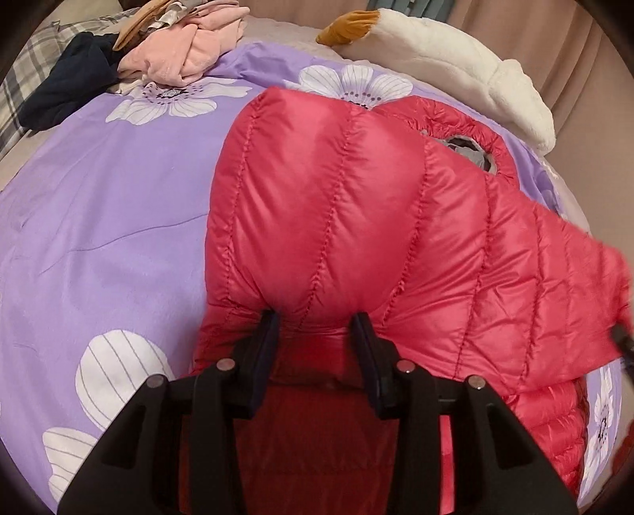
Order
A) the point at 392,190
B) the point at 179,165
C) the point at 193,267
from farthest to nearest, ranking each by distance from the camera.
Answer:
the point at 179,165, the point at 193,267, the point at 392,190

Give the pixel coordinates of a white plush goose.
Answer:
(443, 63)

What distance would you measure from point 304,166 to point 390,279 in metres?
0.07

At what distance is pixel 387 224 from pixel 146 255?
0.13 m

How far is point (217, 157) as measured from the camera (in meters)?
0.18

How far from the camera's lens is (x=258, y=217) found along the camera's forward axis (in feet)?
0.34

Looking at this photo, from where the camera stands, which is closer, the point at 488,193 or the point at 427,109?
the point at 488,193

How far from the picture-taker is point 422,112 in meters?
0.27

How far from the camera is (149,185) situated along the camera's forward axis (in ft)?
0.49

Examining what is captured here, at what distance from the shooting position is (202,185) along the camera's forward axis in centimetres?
16.1

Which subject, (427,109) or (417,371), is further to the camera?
(427,109)

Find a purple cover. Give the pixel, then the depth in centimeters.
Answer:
(111, 221), 12.4 centimeters

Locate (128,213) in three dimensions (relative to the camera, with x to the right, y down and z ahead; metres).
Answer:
(-0.132, -0.033, 0.132)

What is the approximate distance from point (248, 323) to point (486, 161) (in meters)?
0.32

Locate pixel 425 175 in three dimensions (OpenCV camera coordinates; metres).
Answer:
(0.050, -0.039, 0.099)

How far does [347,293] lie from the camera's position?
11.1 cm

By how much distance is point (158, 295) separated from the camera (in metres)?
0.11

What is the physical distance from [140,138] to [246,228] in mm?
201

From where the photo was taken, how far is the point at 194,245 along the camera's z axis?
0.13 metres
